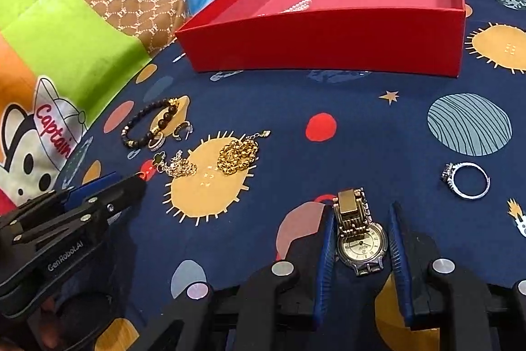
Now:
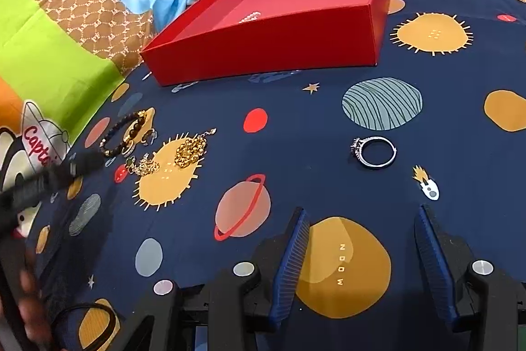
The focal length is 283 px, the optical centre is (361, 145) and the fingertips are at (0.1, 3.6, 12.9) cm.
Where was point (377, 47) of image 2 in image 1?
[460, 57]
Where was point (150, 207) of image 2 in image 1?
[187, 219]
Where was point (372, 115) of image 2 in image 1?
[462, 137]
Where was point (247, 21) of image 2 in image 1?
[302, 10]
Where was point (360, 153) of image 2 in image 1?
[452, 180]
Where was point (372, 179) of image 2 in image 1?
[466, 211]
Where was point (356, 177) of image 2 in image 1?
[448, 207]
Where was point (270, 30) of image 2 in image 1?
[331, 24]
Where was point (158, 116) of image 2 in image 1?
[193, 107]
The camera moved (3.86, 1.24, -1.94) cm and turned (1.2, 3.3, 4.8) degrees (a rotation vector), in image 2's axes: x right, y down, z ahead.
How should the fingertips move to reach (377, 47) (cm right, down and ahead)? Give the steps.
Match in image 1: (460, 57)
Lens distortion: too large to triangulate
Depth by eye ≈ 19.8 cm
Right of the camera ≈ 1.2 cm
Down from the camera ≈ -7.2 cm
From the fingertips = (right, down, depth) - fingertips = (1.2, -7.2, 19.8) - (0.1, 3.6, 12.9) = (1.1, -10.8, 6.9) cm
Would closing now pinch that exact spot? no
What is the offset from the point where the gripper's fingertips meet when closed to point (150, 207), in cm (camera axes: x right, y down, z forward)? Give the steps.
Match in image 1: (187, 219)
Lens distortion: large, but it has little effect on this depth
With the camera's turn undone = (187, 219) rotated by (-1.2, -3.3, -4.8) degrees = (170, 244)
Disparity in y = 244 - 207 = 37 px
Pixels from centre = 244 - 145 = 99 px
Depth = (focal length · move down - pixels from centre · move ahead) / disparity = (283 · 1.24 - 99 · (-1.94)) / 37 = (350.92 - (-192.06)) / 37 = 542.98 / 37 = 14.7 cm
Right of the camera ≈ -14.1 cm
Down from the camera ≈ 4.1 cm
From the fingertips = (right, down, depth) - fingertips = (-14.1, 4.1, 14.7) - (0.1, 3.6, 12.9) = (-14.2, 0.5, 1.8) cm
Would closing now pinch that exact spot? no
